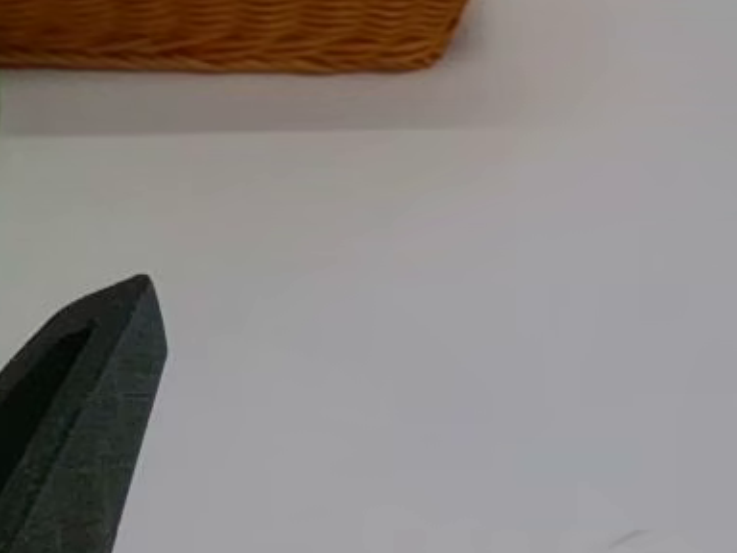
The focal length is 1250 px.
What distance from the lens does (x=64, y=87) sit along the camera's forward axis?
0.517m

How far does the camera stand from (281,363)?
15.95 inches

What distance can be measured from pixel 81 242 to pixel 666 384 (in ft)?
0.676

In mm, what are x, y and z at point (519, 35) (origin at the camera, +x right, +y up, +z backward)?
(68, 106, -558)

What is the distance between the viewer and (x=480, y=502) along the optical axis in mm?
364

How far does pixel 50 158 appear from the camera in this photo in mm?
482

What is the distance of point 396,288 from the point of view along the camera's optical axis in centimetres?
43.2

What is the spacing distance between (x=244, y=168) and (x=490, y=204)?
0.306 feet

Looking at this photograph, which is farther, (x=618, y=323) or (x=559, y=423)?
(x=618, y=323)

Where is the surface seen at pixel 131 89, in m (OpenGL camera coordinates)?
(-0.092, 0.073, -0.516)

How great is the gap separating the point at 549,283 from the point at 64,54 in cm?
22.0

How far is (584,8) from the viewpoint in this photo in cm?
57.9

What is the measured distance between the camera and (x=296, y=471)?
0.372 metres

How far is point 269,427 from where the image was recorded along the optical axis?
38.5 centimetres

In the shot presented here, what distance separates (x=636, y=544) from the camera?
13.86 inches

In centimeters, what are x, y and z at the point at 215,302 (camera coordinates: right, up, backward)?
(-4.9, -0.9, -42.6)

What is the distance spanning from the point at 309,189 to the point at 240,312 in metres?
0.070

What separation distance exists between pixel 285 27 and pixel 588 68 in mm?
132

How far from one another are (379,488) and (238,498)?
0.133ft
